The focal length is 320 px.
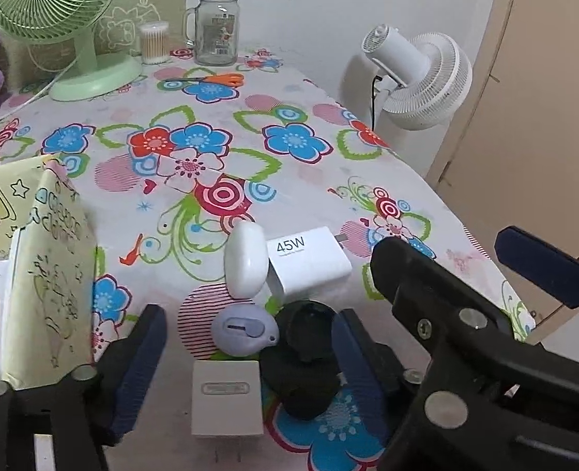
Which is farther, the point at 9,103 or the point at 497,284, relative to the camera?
the point at 9,103

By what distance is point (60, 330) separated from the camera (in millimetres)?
126

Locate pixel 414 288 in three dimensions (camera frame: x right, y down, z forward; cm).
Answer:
(3.3, 1.4, 7.8)

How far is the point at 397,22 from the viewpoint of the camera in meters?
0.731

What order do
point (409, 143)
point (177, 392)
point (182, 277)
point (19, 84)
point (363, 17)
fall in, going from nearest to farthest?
point (177, 392) < point (182, 277) < point (19, 84) < point (363, 17) < point (409, 143)

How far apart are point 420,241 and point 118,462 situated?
305 millimetres

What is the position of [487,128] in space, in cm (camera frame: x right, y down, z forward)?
(77.6, -39.6, 100.5)

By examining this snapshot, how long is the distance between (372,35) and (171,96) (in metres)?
0.522

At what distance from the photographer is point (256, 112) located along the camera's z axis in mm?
397

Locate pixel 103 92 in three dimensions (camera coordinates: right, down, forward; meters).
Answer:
(-0.283, -0.224, 0.397)

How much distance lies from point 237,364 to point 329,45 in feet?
2.606

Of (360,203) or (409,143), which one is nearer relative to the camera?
(360,203)

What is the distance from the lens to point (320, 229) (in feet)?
0.806

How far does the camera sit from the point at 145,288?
215 millimetres

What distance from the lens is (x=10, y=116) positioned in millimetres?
342

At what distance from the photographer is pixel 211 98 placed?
411 mm

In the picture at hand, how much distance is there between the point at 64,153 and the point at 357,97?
83.2 cm

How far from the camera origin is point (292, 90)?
1.510 feet

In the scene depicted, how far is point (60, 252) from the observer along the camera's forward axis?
0.475 feet

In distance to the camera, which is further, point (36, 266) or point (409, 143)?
point (409, 143)

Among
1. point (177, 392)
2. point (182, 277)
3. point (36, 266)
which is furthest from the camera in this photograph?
point (182, 277)

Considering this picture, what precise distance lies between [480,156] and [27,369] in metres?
1.374

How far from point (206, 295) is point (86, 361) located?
0.098 metres
